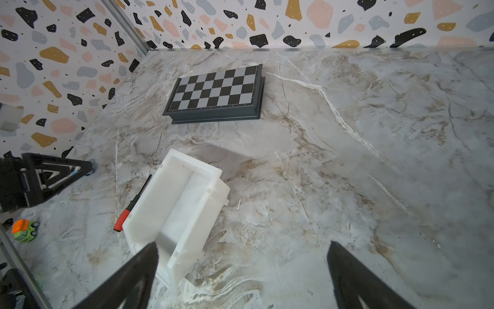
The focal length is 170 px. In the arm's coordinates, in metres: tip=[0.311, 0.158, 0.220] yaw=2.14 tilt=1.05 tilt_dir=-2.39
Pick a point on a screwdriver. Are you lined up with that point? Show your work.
Screwdriver: pixel (117, 228)
Going straight down, the gripper lands at: (282, 260)
Error right in the picture ~ -0.329 m
Error up in the picture ~ 0.059 m
Picture right, in the arm's axes = (cos(yaw), sin(yaw)) = (cos(2.14), sin(2.14)) = (-0.539, 0.842)
Picture up, in the arm's axes = (-sin(yaw), cos(yaw)) = (-0.842, -0.539)
Move = error right * picture right + error up * picture up = -0.329 * (-0.539, 0.842) + 0.059 * (-0.842, -0.539) = (0.128, -0.309) m
Goal = tip + move = (0.311, 0.158) + (0.128, -0.309) = (0.439, -0.151) m
Distance to move = sqrt(0.128**2 + (-0.309)**2) = 0.334 m
Lined up (within 0.02 m)? 0.334 >= 0.02, so no
